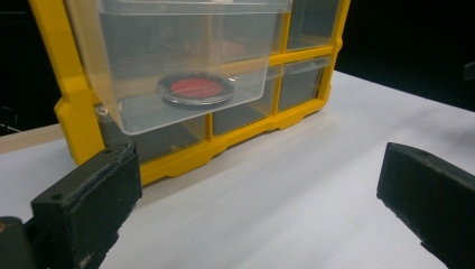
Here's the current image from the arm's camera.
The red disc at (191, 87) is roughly 1.3 cm across.
